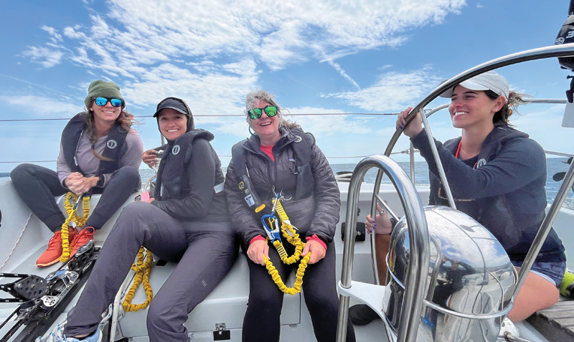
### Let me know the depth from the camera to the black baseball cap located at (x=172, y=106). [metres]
Looks like 1.568 metres.

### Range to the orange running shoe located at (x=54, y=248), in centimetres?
Approximately 172.3 centimetres.

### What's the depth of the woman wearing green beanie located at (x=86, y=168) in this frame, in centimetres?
Around 194.0 centimetres.

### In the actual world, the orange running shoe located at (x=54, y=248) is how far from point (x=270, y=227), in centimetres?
Best guess: 111.5 centimetres.

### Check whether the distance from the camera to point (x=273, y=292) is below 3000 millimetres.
Yes.

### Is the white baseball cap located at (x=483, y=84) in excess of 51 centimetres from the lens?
Yes.

